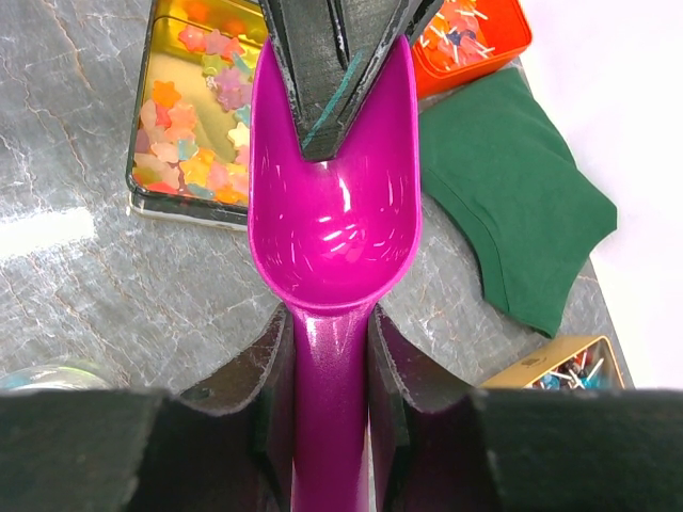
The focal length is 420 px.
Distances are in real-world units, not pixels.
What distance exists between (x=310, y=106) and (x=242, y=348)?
0.738 ft

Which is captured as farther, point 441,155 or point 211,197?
point 441,155

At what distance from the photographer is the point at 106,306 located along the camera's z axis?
0.288m

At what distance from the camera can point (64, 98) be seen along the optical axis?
297mm

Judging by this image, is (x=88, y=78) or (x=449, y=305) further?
(x=449, y=305)

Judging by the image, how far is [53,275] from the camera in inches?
10.88

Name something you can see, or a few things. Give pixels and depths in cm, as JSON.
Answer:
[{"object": "scoop", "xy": [331, 213], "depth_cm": 16.3}, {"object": "orange tray", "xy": [476, 68], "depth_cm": 44.5}]

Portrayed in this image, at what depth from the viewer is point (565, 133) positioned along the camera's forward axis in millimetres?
552

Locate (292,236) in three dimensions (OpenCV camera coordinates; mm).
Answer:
(-17, -8, 156)

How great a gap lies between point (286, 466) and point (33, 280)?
10.19 inches

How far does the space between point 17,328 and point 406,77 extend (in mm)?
279

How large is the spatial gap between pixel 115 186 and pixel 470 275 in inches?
13.64

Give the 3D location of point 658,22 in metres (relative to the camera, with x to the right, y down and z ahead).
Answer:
(0.341, -0.250, 0.442)

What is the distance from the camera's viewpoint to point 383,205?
155 mm

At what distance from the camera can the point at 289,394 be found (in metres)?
0.104

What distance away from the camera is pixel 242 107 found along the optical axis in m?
0.350

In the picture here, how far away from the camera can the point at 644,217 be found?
1.658 ft

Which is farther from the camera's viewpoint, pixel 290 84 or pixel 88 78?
pixel 88 78
